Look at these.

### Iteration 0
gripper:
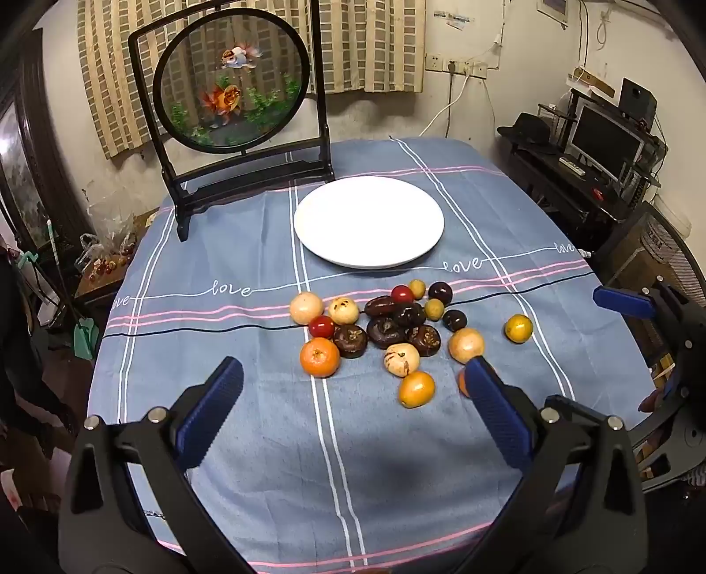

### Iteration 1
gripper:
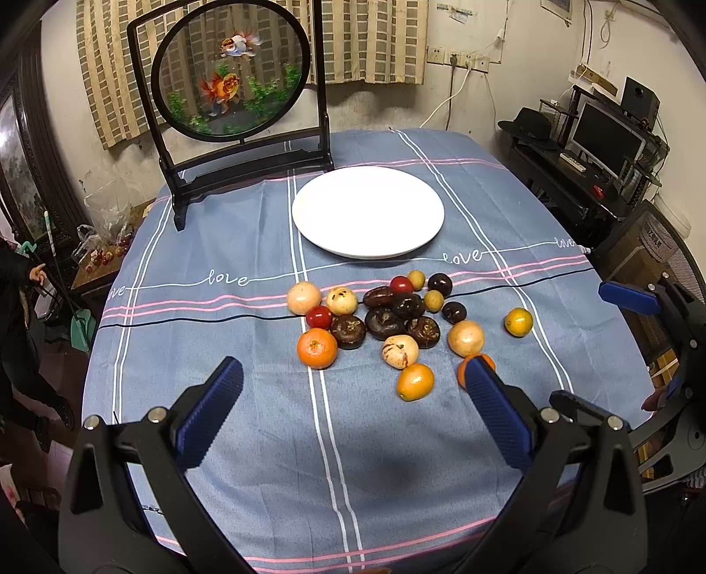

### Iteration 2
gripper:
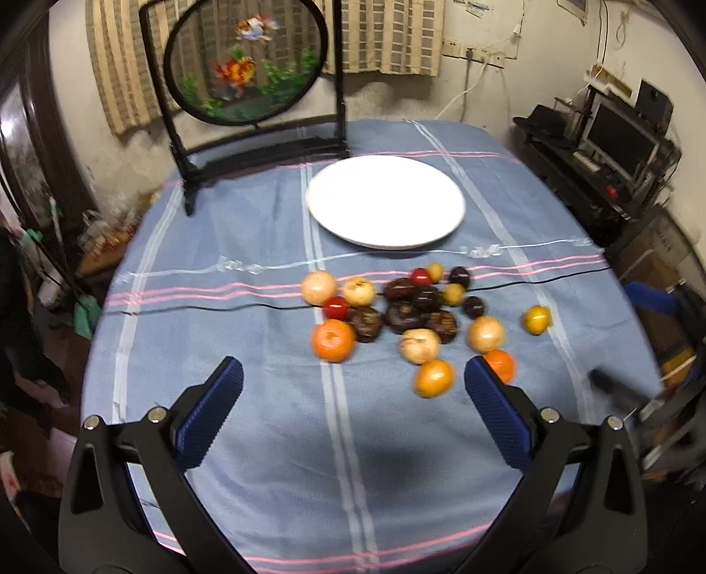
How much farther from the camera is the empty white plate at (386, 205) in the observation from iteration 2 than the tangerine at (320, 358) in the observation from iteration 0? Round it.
16 centimetres.

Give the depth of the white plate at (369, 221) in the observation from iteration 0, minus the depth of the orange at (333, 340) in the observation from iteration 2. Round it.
21 centimetres.

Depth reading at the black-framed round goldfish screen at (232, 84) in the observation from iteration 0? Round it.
Around 37 centimetres.

